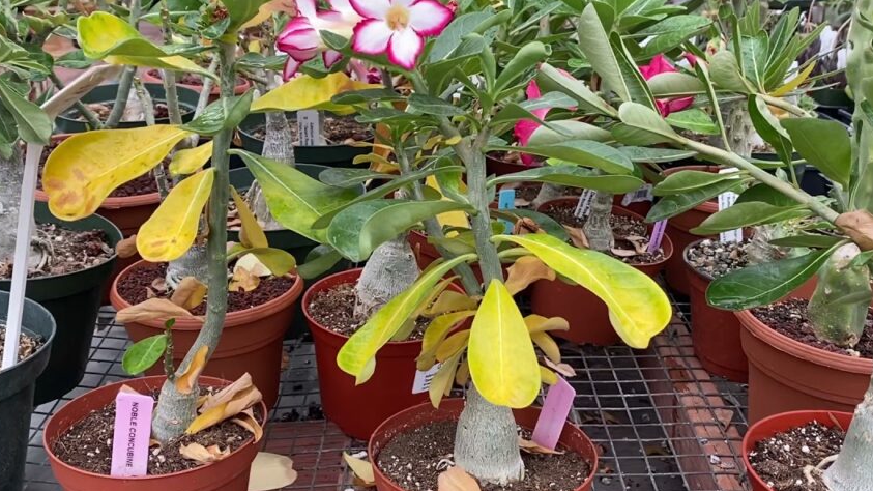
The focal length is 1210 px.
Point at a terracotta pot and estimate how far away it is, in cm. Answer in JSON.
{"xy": [824, 369], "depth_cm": 98.3}
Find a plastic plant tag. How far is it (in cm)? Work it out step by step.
Position in the image: (132, 434)
Endpoints: (128, 475), (134, 392)
Apparent span = sqrt((134 - 128)**2 + (475 - 392)**2) = 83 px
True span ~ 6.0 cm
Depth = focal length * true span / apparent span = 1210 * 6.0 / 83 = 87.5 cm
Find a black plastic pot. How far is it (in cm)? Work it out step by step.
Position in the image: (109, 97)
Endpoints: (57, 117), (199, 96)
Apparent span = sqrt((199 - 57)**2 + (117 - 96)**2) = 144 px
True span ~ 20.5 cm
Depth = focal length * true span / apparent span = 1210 * 20.5 / 144 = 172.3 cm
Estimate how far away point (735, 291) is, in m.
0.809
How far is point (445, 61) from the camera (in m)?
0.721
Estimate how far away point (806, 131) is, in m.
0.743
